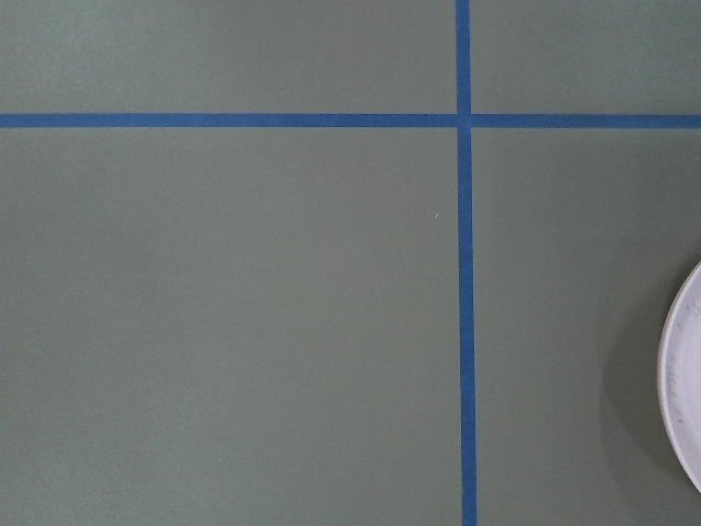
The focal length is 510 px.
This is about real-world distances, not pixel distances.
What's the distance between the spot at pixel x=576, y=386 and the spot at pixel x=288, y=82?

Around 293mm, point to point.

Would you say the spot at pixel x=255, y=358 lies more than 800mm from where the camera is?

no

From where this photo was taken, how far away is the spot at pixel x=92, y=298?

Maybe 355mm.

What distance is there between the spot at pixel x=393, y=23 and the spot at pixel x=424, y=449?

Around 300mm, point to point.

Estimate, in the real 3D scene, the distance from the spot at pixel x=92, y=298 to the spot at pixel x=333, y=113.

About 212mm.

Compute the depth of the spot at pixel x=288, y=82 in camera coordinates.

361mm.

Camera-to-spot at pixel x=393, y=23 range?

Looks like 362mm.

